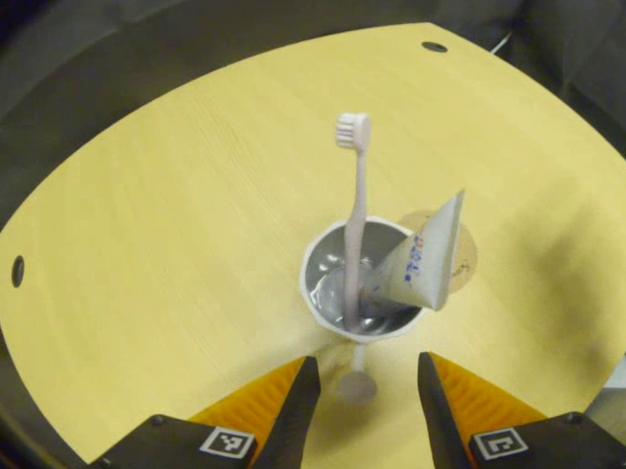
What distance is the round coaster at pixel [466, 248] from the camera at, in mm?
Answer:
Close to 281 millimetres.
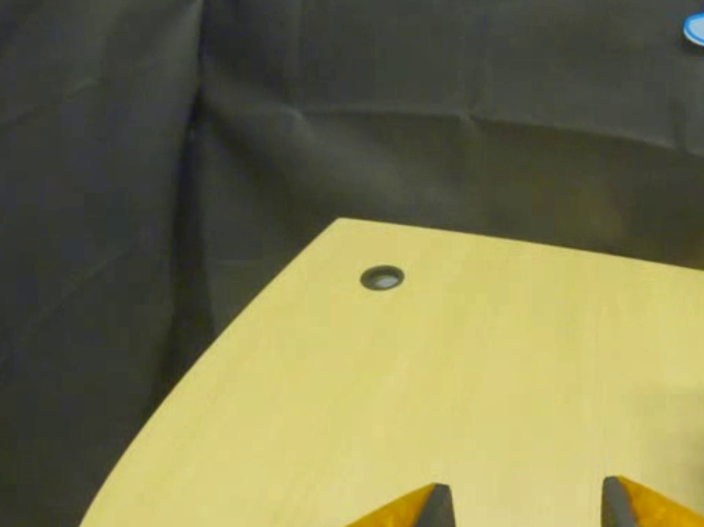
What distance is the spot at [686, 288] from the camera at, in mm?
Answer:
Close to 508 millimetres.
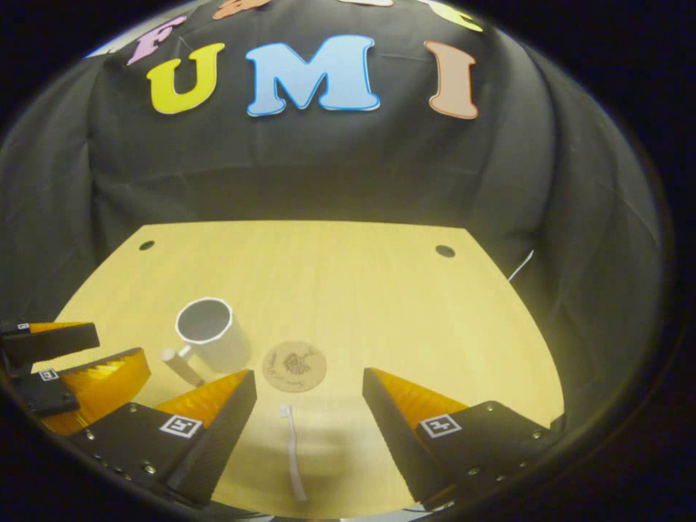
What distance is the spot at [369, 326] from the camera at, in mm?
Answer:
Close to 346 millimetres.
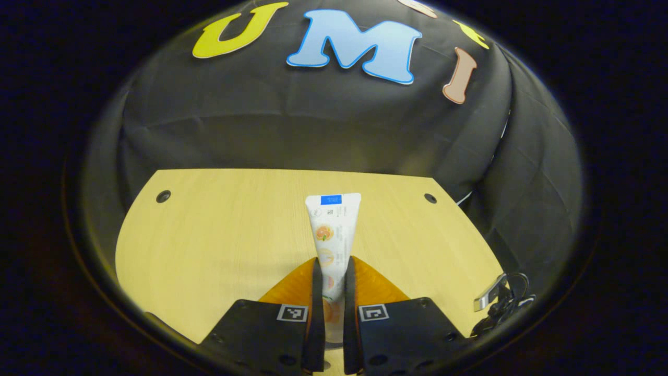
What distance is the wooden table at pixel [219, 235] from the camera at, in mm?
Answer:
Close to 291 millimetres.
